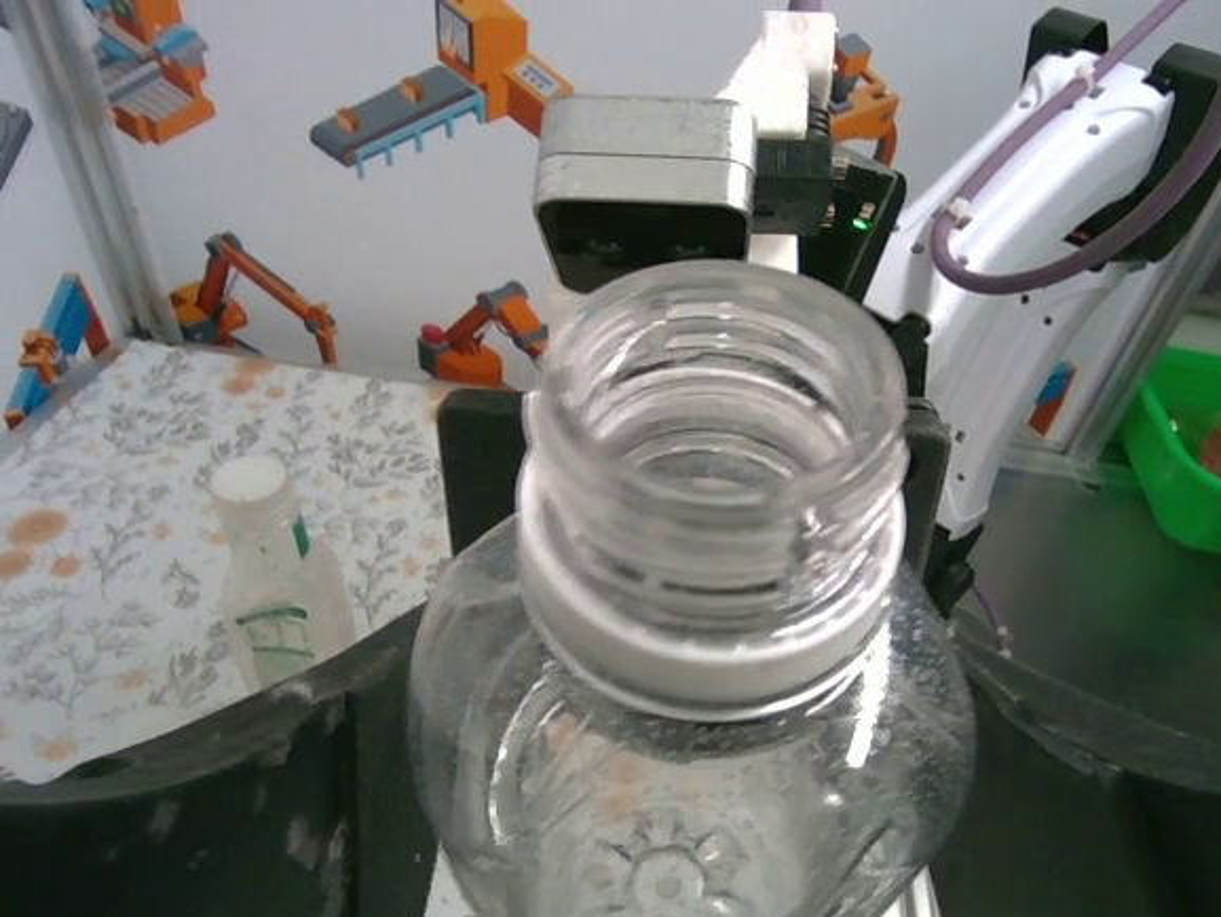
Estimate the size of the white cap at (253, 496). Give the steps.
Physical size ≈ 4.0 cm
Opposite edges: (242, 456), (262, 525)
Apparent size = √((262 − 242)² + (525 − 456)²) = 72 px
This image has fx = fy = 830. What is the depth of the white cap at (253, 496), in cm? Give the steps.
Distance from the camera = focal length × physical size / apparent size = 830 × 4.0 / 72 = 46.1 cm
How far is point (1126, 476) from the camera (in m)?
0.88
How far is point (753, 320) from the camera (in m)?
0.09
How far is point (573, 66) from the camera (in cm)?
70.2
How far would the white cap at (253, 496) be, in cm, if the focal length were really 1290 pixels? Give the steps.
Distance from the camera = focal length × physical size / apparent size = 1290 × 4.0 / 72 = 71.7 cm
